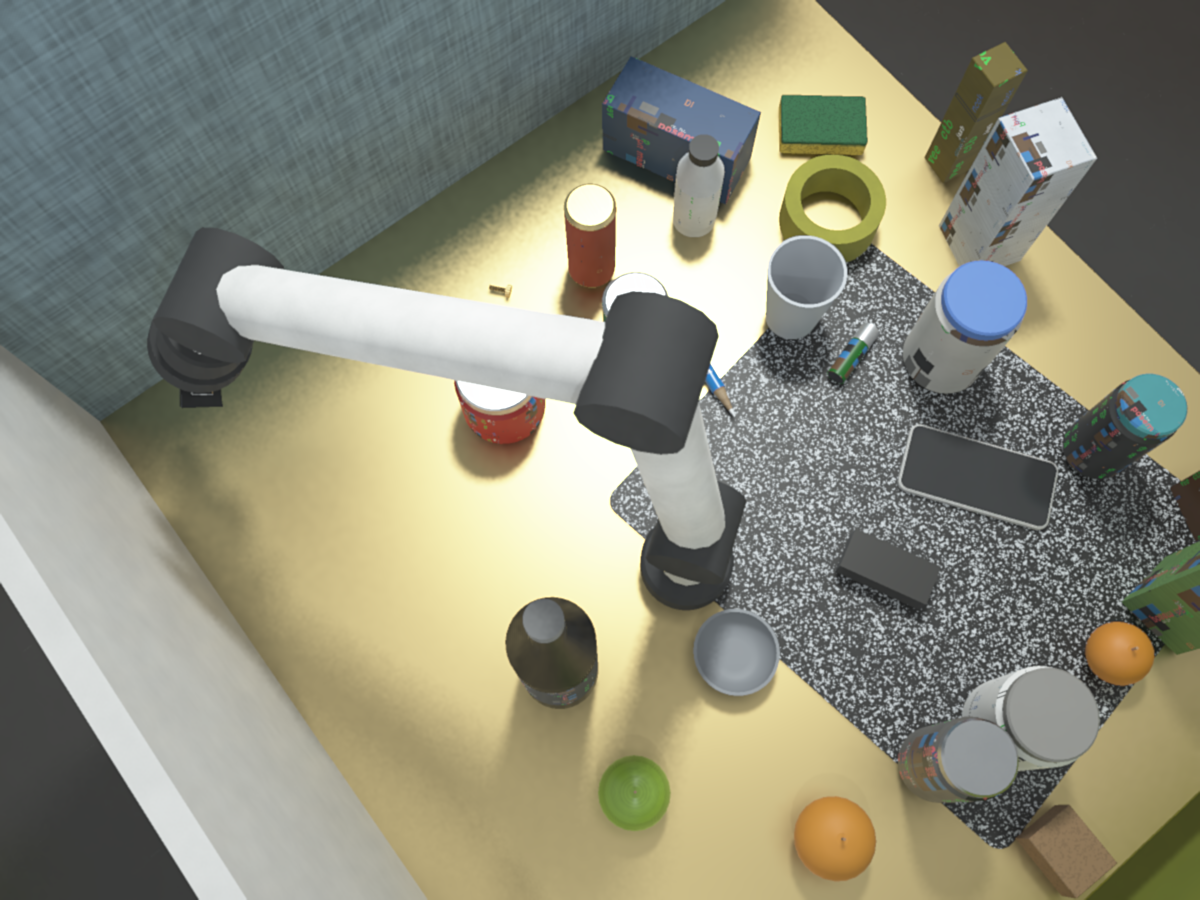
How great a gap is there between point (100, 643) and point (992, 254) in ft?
3.082

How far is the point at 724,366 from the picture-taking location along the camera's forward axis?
1200 mm

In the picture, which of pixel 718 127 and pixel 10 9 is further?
pixel 718 127

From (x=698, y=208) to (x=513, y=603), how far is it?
458 mm

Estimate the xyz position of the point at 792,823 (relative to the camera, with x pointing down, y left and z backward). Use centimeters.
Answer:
(35.3, -18.2, -105.5)

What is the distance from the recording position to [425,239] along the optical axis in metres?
1.250

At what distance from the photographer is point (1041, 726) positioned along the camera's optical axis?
958mm

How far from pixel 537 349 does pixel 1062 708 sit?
0.589m

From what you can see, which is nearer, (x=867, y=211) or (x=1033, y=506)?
(x=1033, y=506)

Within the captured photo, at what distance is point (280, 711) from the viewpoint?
1012 millimetres

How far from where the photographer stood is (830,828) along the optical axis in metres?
0.991

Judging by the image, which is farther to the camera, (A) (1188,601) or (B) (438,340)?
(A) (1188,601)

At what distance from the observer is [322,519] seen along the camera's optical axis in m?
1.150

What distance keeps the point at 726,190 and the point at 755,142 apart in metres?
0.094

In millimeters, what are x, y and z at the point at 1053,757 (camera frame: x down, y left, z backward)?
(261, -386, -950)

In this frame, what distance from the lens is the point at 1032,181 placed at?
3.410 ft

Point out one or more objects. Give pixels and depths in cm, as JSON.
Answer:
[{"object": "phone", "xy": [978, 477], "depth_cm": 114.9}, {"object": "can", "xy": [590, 234], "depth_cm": 111.3}]

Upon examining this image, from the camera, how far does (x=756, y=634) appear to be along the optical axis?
1.101 m
